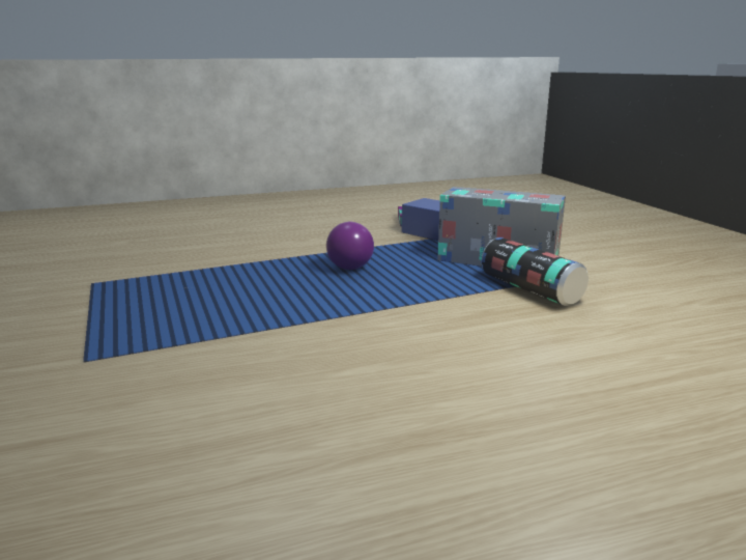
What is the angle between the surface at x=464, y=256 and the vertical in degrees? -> 0 deg.
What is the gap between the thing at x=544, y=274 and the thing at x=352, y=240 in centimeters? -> 15 centimetres.
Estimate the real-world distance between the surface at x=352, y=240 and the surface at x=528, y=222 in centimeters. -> 24 centimetres.
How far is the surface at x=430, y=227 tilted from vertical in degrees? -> 0 deg.
